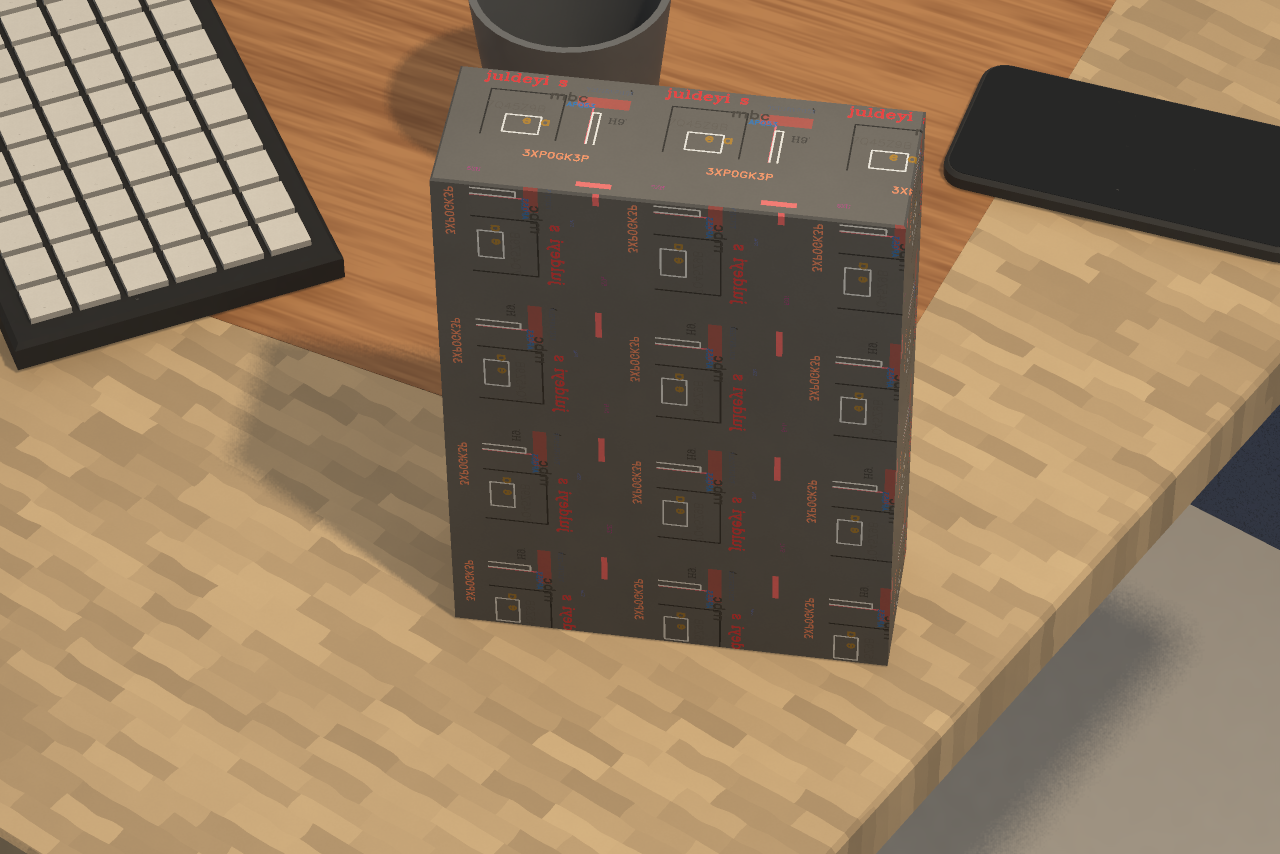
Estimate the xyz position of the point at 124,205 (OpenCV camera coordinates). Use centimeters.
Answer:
(-19.8, -8.5, 181.4)

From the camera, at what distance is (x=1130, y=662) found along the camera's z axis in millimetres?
2661

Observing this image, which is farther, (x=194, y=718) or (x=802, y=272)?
(x=194, y=718)

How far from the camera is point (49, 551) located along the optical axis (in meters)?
1.715

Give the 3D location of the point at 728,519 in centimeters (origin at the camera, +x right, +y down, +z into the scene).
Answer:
(3.0, 3.2, 163.0)

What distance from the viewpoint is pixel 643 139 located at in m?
1.545

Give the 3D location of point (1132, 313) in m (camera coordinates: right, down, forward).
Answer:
(0.186, -0.043, 1.793)

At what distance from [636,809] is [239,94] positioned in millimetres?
383

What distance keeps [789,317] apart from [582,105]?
0.097 meters

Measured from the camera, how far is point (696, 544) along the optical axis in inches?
64.62

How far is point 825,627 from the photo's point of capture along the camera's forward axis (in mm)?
1662

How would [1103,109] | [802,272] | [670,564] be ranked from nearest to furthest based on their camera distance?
[802,272]
[670,564]
[1103,109]

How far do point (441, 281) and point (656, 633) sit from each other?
180 mm

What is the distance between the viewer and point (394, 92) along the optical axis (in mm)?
1882

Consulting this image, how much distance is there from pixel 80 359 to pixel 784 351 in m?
0.337

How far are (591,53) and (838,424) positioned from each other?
0.229 metres

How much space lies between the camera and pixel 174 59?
1.874 metres

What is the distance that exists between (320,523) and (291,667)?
2.73 inches

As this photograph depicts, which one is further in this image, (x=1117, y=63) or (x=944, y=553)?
(x=1117, y=63)

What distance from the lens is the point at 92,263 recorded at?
1792 millimetres

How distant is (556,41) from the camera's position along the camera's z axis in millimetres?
1833

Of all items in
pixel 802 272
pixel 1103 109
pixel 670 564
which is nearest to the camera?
pixel 802 272
